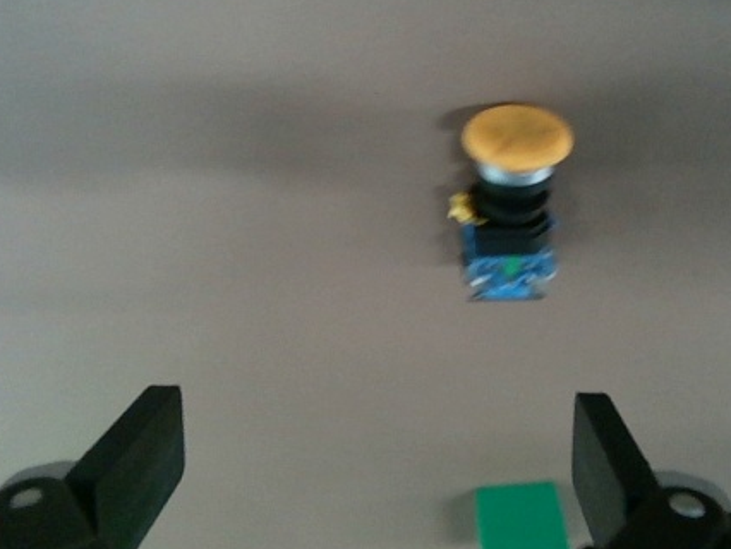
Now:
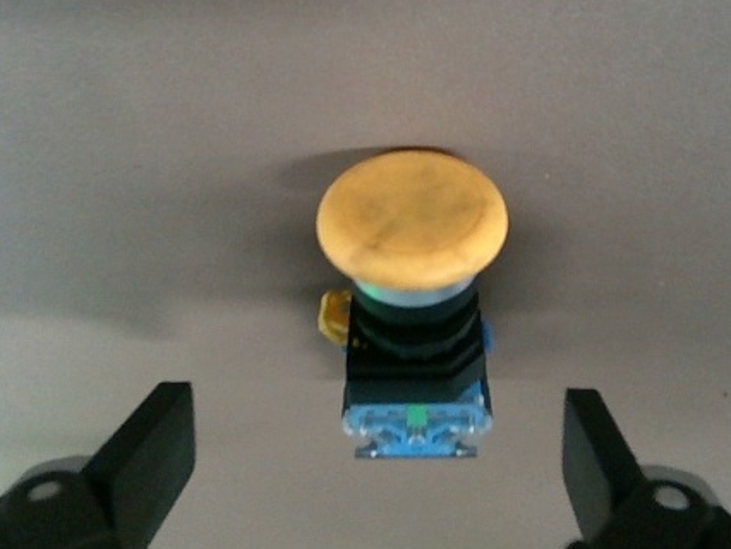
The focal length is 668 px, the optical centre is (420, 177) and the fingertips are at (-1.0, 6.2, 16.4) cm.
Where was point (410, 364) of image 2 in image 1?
[510, 228]
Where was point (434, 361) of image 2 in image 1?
[524, 226]
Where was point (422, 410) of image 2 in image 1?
[515, 262]
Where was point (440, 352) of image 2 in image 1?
[528, 221]
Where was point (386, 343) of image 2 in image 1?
[496, 213]
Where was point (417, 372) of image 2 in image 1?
[513, 234]
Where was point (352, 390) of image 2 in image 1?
[474, 248]
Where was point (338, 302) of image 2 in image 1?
[463, 200]
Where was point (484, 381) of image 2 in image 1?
[552, 244]
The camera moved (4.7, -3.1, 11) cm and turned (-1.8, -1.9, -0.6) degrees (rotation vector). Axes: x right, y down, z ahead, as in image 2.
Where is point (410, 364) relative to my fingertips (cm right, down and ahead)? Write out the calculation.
Same point in image 1: (510, 228)
Lens distortion: small
Corrected for the turn = (510, 228) rotated by (1.8, 1.9, 0.6) degrees = (532, 208)
Parallax in y = 208 - 364 = -156 px
Pixels from centre = 208 - 177 = 31 px
Depth = (focal length × move down - pixels from centre × move ahead) / parallax = (668 × (-3.1) - 31 × 11) / (-156) = (-2070.8 - 341) / (-156) = -2411.8 / (-156) = 15.5 cm
Right of the camera = (x - centre x) × depth / focal length = (410 - 420) × 15.5 / 668 = -0.2 cm
Down from the camera = (y - centre y) × depth / focal length = (364 - 177) × 15.5 / 668 = 4.3 cm
Offset = (right, down, depth) - fingertips = (-0.2, 4.3, 15.5) - (-1.0, 6.2, 16.4) = (0.8, -1.9, -0.9) cm
Is that point where the fingertips would close? no
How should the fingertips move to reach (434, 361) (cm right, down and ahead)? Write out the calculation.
Same point in image 1: (524, 226)
Lens distortion: small
Corrected for the turn = (524, 226) rotated by (1.8, 1.9, 0.6) degrees = (546, 206)
Parallax in y = 206 - 361 = -155 px
Pixels from centre = 206 - 177 = 29 px
Depth = (focal length × move down - pixels from centre × move ahead) / parallax = (668 × (-3.1) - 29 × 11) / (-155) = (-2070.8 - 319) / (-155) = -2389.8 / (-155) = 15.4 cm
Right of the camera = (x - centre x) × depth / focal length = (434 - 420) × 15.4 / 668 = 0.3 cm
Down from the camera = (y - centre y) × depth / focal length = (361 - 177) × 15.4 / 668 = 4.2 cm
Offset = (right, down, depth) - fingertips = (0.3, 4.2, 15.4) - (-1.0, 6.2, 16.4) = (1.3, -2.0, -1.0) cm
Is that point where the fingertips would close? no
